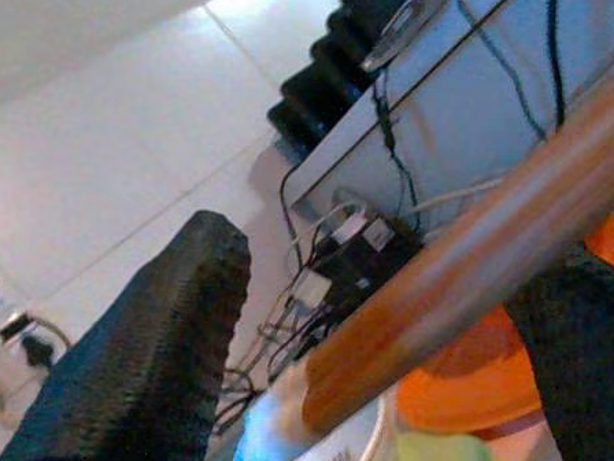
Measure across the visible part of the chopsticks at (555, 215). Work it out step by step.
True size: about 1.2 cm
Edge pixels: (517, 168), (576, 241)
Size in the image = sqrt((576 - 517)^2 + (241 - 168)^2) = 94 px
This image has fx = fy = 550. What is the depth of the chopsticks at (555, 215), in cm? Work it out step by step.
Distance from the camera = focal length * true size / size in the image = 550 * 1.2 / 94 = 7.0 cm
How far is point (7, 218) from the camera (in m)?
0.773
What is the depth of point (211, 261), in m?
0.084
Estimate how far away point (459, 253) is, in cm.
7.1
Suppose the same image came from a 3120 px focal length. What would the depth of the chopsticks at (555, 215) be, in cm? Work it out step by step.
Distance from the camera = focal length * true size / size in the image = 3120 * 1.2 / 94 = 39.8 cm
